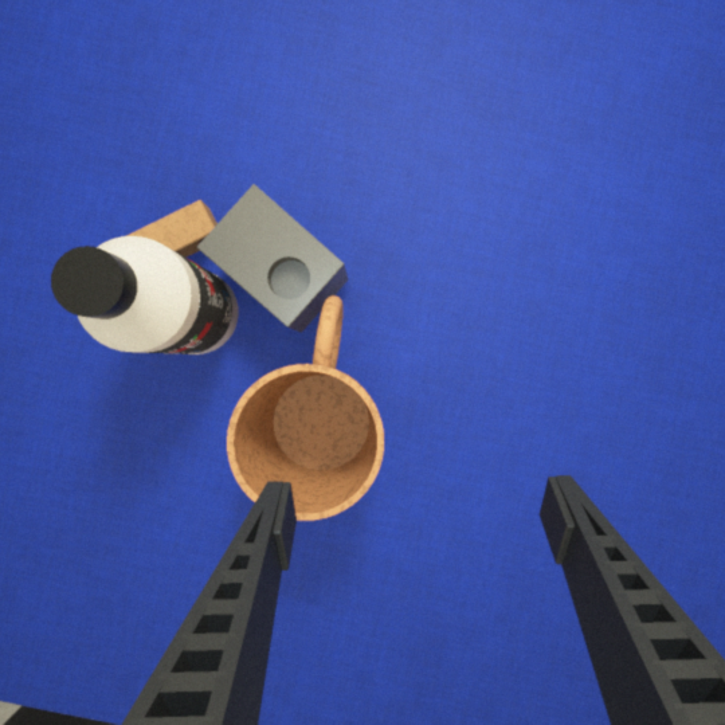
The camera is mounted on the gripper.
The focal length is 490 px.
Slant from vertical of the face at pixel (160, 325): 32 degrees
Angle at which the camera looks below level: 89 degrees
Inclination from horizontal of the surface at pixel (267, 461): 86 degrees
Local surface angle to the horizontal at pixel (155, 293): 58 degrees
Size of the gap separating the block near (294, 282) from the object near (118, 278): 0.3 inches
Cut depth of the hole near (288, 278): 0.4 inches
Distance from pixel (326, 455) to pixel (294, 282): 4.7 inches
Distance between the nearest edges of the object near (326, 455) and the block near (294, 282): 0.2 inches
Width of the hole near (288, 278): 1.0 inches
